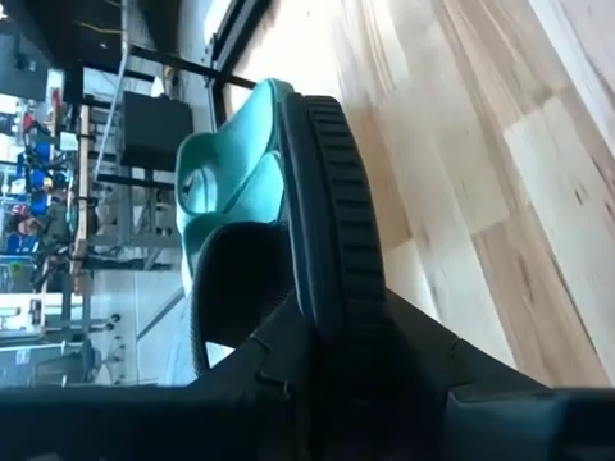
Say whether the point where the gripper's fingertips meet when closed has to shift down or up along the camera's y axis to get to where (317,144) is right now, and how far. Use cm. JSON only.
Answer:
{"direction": "up", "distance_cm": 4.1}

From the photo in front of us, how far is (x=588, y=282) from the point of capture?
0.718 feet

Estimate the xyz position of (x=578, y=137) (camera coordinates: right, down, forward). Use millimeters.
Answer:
(148, -51, 224)

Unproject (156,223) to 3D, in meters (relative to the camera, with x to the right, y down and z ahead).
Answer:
(-1.377, -0.065, 3.808)

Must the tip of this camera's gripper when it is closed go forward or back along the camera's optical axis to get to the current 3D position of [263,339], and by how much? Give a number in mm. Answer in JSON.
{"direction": "back", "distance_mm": 36}

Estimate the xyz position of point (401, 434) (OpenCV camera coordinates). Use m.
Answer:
(0.017, 0.037, 0.075)

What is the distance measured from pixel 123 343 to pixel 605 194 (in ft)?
17.979

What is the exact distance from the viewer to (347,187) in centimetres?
9.3

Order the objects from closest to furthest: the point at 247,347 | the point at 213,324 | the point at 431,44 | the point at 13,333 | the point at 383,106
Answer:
the point at 247,347, the point at 213,324, the point at 431,44, the point at 383,106, the point at 13,333

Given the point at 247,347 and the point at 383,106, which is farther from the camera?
the point at 383,106

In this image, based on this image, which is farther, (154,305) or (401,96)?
(154,305)

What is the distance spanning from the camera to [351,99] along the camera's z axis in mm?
393

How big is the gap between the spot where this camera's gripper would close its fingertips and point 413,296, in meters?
0.221

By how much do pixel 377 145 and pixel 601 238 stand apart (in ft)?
0.622

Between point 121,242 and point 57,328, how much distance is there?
1.709 metres

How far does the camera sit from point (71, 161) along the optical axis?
365.4 cm

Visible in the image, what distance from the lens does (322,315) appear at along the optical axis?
81mm

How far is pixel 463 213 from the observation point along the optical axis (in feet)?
0.934

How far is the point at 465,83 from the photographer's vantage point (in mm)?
286

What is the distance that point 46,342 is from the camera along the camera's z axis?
166.21 inches

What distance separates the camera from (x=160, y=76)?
4349 mm

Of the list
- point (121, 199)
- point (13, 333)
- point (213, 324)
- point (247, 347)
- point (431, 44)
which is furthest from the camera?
point (13, 333)

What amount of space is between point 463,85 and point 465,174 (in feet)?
0.206

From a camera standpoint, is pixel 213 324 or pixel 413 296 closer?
pixel 213 324

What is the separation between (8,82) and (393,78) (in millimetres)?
4429

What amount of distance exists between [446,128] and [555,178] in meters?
0.088

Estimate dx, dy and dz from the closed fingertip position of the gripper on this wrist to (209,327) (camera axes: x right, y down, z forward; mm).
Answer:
(-45, 14, 37)
